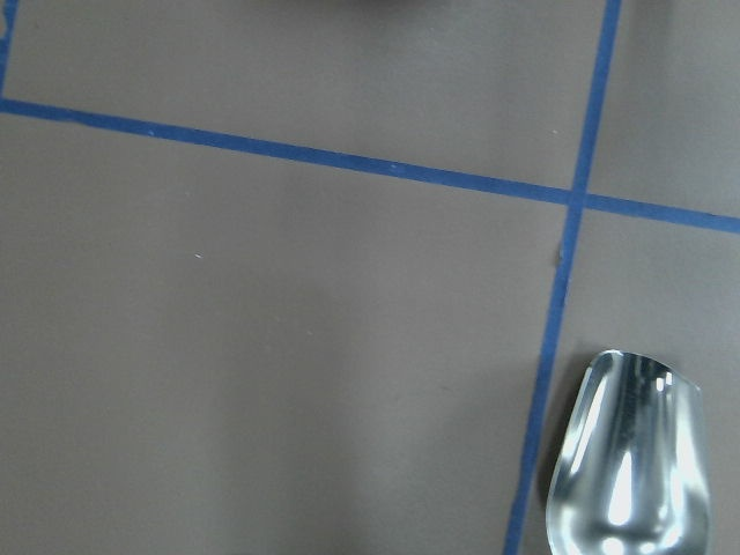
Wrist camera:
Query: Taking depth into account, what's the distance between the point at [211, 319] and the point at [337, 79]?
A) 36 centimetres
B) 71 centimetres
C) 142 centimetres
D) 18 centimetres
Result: D
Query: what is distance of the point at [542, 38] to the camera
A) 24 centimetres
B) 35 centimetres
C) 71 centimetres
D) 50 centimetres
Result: B
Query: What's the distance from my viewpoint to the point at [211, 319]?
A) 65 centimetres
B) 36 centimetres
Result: B
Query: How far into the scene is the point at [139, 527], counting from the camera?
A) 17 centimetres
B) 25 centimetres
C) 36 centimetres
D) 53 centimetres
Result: C
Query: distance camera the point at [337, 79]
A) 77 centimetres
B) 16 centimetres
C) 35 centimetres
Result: C
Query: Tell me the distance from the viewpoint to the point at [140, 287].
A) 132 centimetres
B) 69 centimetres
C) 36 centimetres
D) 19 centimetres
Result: C
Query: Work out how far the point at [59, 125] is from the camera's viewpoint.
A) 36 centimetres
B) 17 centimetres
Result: A
